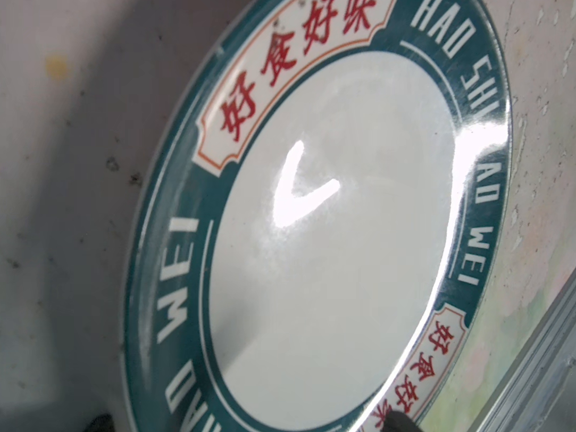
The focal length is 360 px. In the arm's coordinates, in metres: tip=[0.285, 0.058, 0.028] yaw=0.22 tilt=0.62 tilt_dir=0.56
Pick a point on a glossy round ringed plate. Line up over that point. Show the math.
Glossy round ringed plate: at (319, 222)
Spot straight below the gripper: (216, 396)
Error right in the image: about 0.041 m
Error up in the image: about 0.042 m
Image right, in the arm's axes = (cos(yaw), sin(yaw)) = (cos(0.22), sin(0.22)) = (0.976, 0.218)
Image up, in the arm's axes = (-sin(yaw), cos(yaw)) = (-0.218, 0.976)
Move = error right * image right + error up * image up = 0.041 * (0.976, 0.218) + 0.042 * (-0.218, 0.976) = (0.031, 0.050) m
New position = tip + move = (0.285, 0.058) + (0.031, 0.050) = (0.316, 0.108) m
Distance to move = sqrt(0.031^2 + 0.050^2) = 0.059 m
Lined up already (within 0.02 m)? 0.059 >= 0.02, so no
